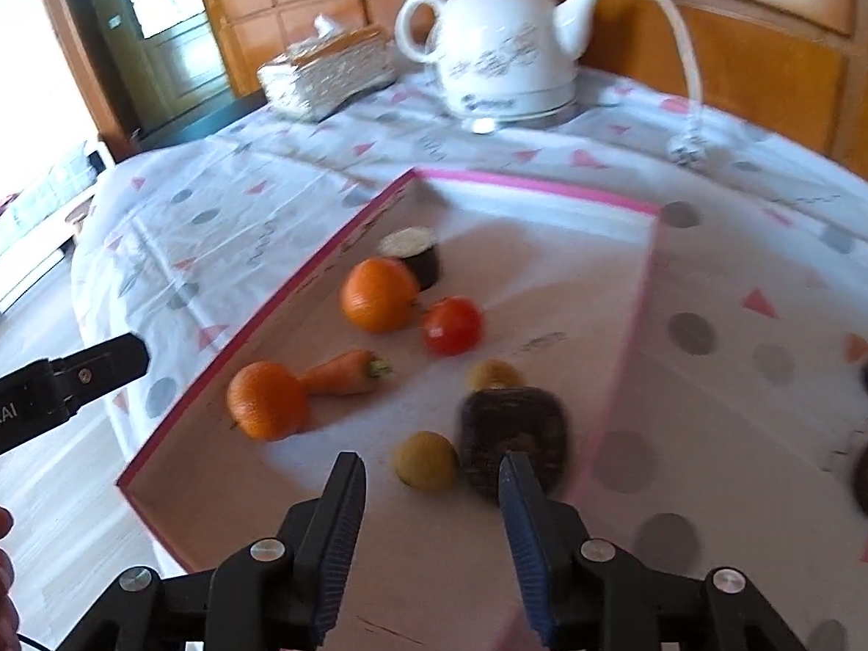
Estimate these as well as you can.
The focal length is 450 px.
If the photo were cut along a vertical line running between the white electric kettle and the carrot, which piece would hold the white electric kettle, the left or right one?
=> right
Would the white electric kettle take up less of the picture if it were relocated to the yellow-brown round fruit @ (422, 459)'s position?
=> no
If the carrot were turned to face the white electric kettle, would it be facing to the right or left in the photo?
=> right
